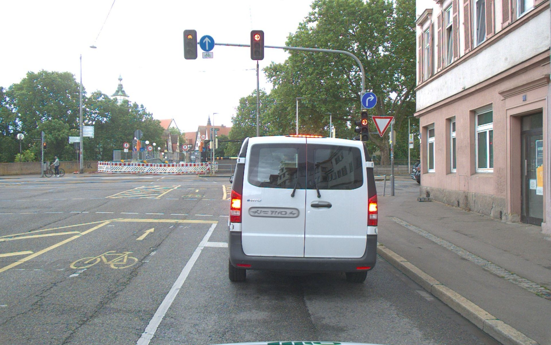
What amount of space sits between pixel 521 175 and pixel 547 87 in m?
2.34

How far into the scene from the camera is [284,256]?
17.9ft

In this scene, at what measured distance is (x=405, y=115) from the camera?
165ft

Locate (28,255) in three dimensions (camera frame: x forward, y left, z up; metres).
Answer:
(7.65, 4.15, -1.34)

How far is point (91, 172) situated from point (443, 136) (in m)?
38.6

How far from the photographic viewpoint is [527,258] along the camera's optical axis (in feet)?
25.0

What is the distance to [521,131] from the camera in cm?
1138

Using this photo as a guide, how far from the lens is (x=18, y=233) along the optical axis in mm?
9746

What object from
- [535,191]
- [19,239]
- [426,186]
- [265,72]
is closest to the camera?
[19,239]

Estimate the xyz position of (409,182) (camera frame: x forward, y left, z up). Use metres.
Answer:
(28.92, -8.05, -0.78)

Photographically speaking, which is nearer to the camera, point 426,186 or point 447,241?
point 447,241

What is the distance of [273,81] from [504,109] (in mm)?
34580

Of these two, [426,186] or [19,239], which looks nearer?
[19,239]

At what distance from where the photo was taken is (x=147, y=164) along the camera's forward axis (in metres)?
45.7

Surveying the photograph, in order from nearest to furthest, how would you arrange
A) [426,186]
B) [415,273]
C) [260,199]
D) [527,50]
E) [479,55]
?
[260,199]
[415,273]
[527,50]
[479,55]
[426,186]

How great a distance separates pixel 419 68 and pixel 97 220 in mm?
13983

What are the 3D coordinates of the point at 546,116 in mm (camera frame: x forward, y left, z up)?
(9907, -5704, 1076)

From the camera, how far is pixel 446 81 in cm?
1611

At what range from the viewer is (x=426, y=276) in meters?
6.32

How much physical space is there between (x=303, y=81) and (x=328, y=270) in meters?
38.5

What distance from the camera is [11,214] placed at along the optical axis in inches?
513

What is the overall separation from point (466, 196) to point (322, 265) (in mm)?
10458

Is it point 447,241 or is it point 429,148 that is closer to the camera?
point 447,241
